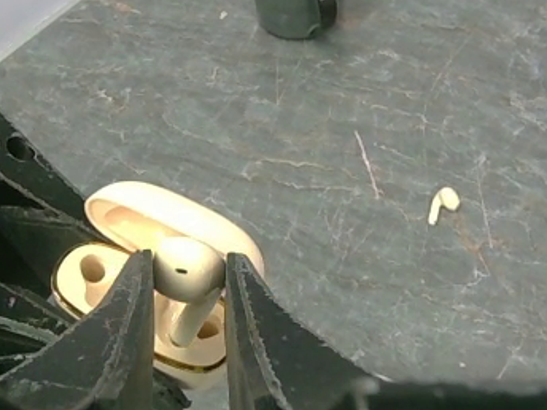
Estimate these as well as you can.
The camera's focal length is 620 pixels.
distance camera to point (96, 145) = 21.7 inches
point (110, 347) depth value = 3.5 inches
point (369, 215) observed depth = 19.4 inches
point (61, 5) distance from point (525, 118) = 19.4 inches
estimated depth of point (61, 5) = 26.6 inches
distance camera to point (177, 142) = 21.4 inches
range point (110, 347) to point (64, 153) = 19.4 inches
